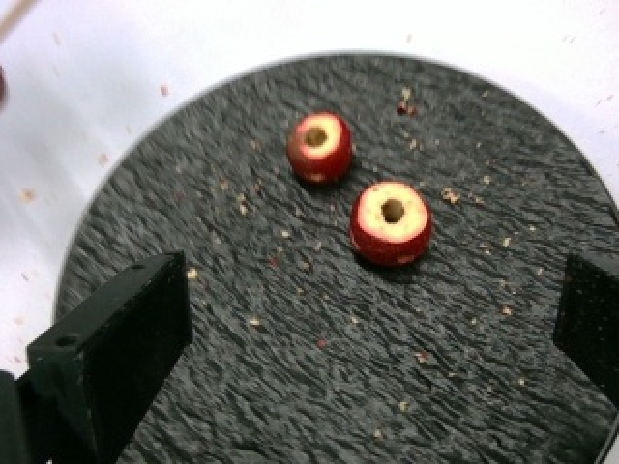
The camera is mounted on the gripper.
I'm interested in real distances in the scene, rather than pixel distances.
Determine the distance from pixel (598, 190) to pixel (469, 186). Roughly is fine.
2 inches.
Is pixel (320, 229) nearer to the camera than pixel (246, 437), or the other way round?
Pixel (246, 437).
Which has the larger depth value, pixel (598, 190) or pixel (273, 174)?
Pixel (273, 174).
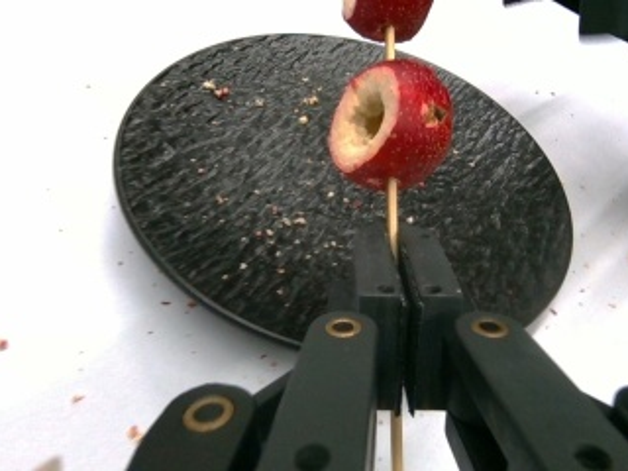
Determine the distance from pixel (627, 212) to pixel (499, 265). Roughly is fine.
5 inches.
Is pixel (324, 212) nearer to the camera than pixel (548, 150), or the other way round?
Pixel (324, 212).
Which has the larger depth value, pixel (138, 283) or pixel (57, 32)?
Pixel (57, 32).
